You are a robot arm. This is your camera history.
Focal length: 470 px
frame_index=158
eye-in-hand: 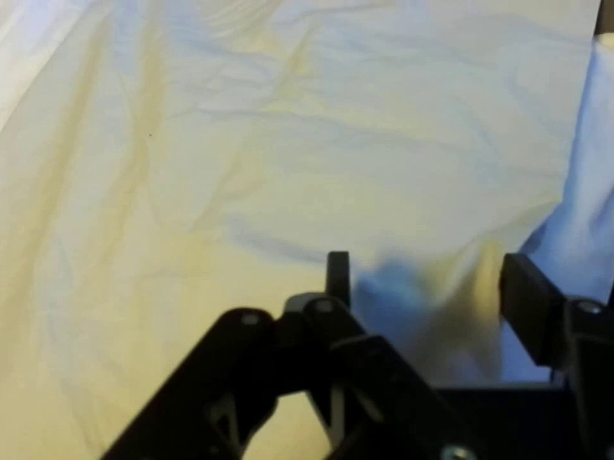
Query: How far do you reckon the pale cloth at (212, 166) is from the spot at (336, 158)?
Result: ~6.5 cm
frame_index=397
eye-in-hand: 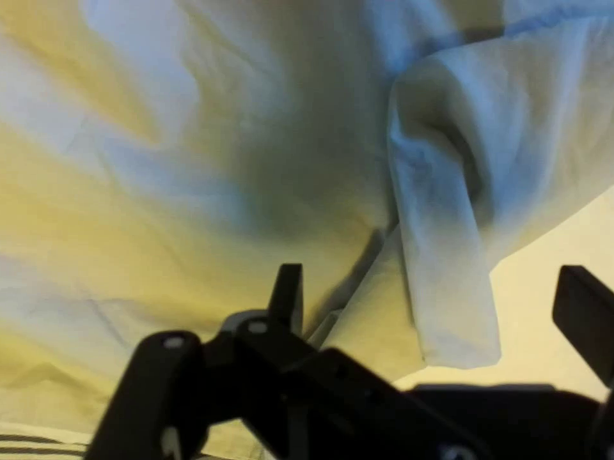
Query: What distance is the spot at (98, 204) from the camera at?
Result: ~22.5 cm
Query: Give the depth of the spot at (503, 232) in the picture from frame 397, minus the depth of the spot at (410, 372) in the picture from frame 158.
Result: 13.8 cm
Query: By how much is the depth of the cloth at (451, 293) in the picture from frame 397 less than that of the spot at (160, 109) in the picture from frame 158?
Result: 5.6 cm
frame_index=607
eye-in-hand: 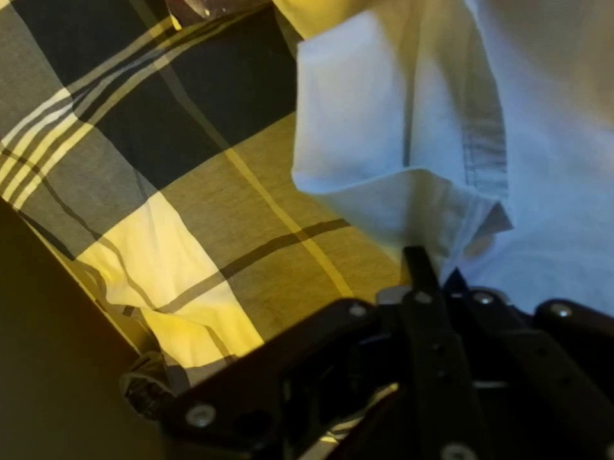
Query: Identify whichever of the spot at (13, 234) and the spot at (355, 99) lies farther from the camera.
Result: The spot at (13, 234)
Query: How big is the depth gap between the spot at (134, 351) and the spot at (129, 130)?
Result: ~121.3 cm
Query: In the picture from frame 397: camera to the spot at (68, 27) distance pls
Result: ~20.7 cm
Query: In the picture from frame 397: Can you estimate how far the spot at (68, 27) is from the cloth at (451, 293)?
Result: ~20.9 cm
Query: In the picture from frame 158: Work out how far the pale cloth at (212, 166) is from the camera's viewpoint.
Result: ~24.4 cm
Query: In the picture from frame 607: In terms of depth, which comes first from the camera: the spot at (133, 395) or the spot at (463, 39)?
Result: The spot at (463, 39)
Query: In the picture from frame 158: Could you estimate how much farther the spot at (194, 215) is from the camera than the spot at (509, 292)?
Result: ~8.1 cm
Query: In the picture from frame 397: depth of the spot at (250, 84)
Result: ~21.9 cm
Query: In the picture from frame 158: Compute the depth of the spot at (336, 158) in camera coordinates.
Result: ~22.7 cm
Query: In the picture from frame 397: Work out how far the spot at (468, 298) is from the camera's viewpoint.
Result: ~22.7 cm
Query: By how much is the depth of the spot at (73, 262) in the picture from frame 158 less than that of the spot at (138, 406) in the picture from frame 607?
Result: 120.7 cm
